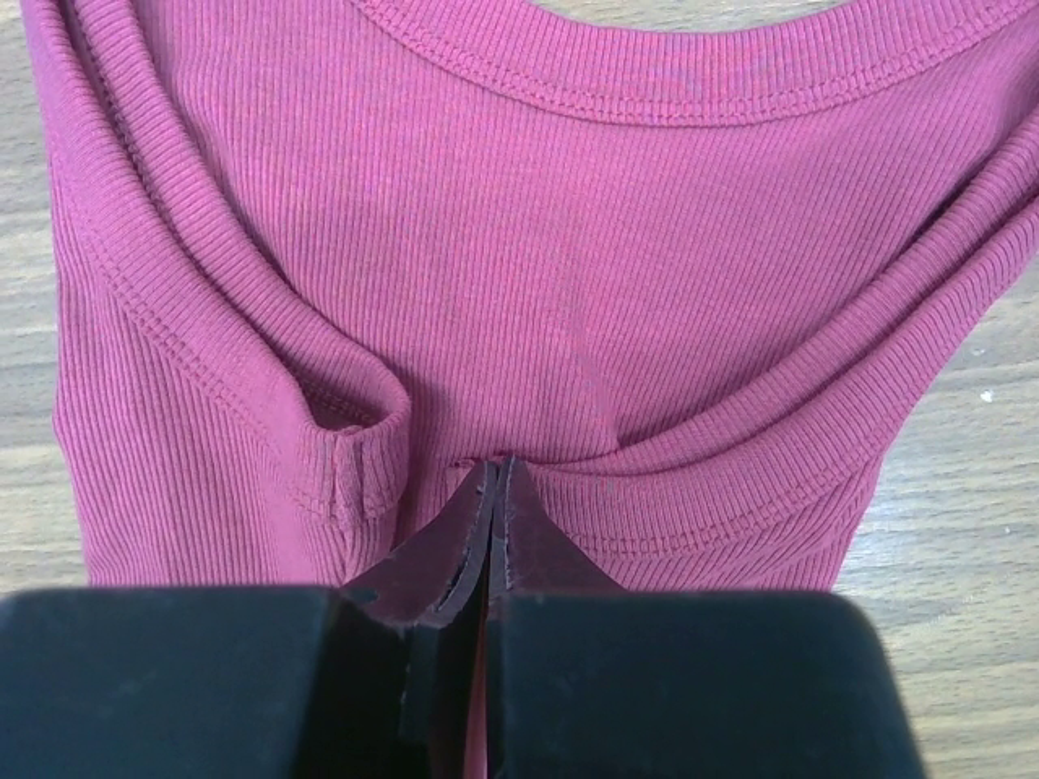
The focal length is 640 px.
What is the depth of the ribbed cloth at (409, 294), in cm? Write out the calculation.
Actual size ≈ 21.1 cm
Edge pixels: (59, 294), (999, 294)
Size in the image = 999 - 59 = 940 px
Depth = focal length · actual size / size in the image = 640 · 21.1 / 940 = 14.4 cm
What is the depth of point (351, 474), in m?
0.140
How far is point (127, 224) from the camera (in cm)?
14.2
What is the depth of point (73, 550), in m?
0.159
